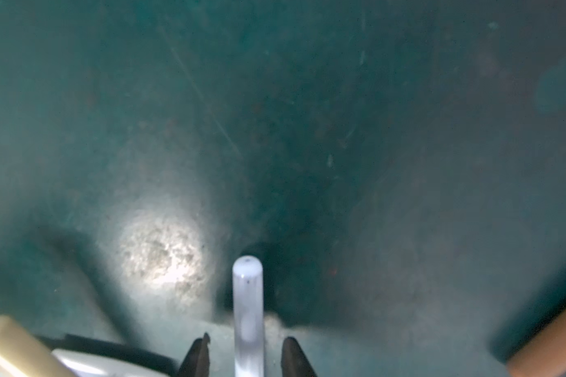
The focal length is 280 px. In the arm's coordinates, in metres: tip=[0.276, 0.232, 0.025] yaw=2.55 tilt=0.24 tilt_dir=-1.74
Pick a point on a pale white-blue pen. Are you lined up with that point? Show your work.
Pale white-blue pen: at (248, 300)
Spot straight below the gripper: (243, 345)
Offset right in the picture ≈ 0.002 m
Offset up in the picture ≈ 0.017 m
Picture right, in the arm's axes = (cos(yaw), sin(yaw)) = (cos(2.55), sin(2.55)) = (-0.830, 0.558)
Picture up, in the arm's axes = (-sin(yaw), cos(yaw)) = (-0.558, -0.830)
Move = offset right × picture right + offset up × picture up = 0.002 × (-0.830, 0.558) + 0.017 × (-0.558, -0.830) = (-0.011, -0.013) m
New position = tip + move = (0.276, 0.232) + (-0.011, -0.013) = (0.265, 0.219) m
Distance to move = √((-0.011)² + (-0.013)²) = 0.017 m
Lined up (within 0.02 m)? 0.017 < 0.02, so yes
